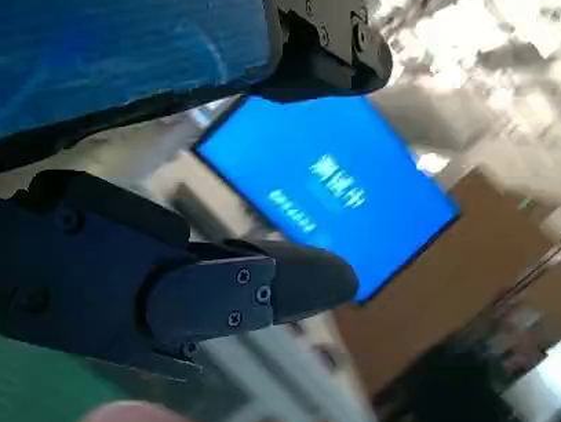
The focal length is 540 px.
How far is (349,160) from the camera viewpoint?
3.853 feet

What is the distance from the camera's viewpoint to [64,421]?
43.5cm

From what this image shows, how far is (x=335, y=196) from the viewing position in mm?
1184

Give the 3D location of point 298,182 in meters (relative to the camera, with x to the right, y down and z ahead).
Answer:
(0.038, -0.060, 1.153)

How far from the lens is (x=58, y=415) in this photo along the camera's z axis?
0.434 m

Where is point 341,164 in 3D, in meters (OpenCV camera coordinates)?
(0.131, -0.099, 1.171)

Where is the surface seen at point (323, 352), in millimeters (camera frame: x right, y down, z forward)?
(106, 350, 1332)

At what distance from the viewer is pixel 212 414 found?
59.11 inches

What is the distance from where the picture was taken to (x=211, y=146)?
1.077 m

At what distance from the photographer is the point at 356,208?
120.4 cm

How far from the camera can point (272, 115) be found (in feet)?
3.584

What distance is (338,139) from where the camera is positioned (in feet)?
3.798
